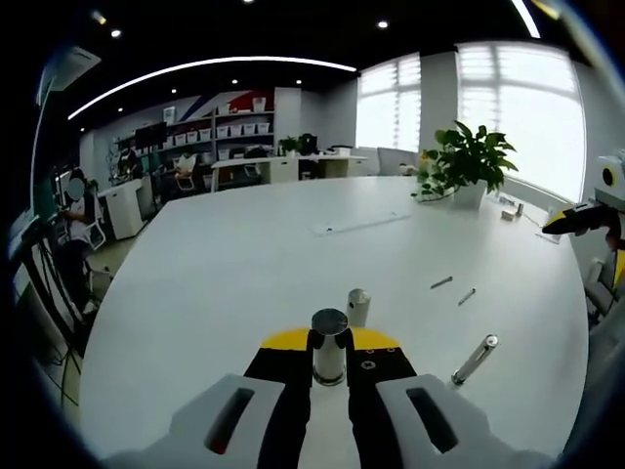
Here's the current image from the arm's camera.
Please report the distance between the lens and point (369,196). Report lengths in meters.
approximately 0.74 meters
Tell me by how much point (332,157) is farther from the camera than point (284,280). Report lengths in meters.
approximately 2.85 meters
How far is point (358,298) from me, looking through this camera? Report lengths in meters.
approximately 0.17 meters
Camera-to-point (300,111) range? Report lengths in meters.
approximately 4.76 meters
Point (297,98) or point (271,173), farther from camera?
point (297,98)
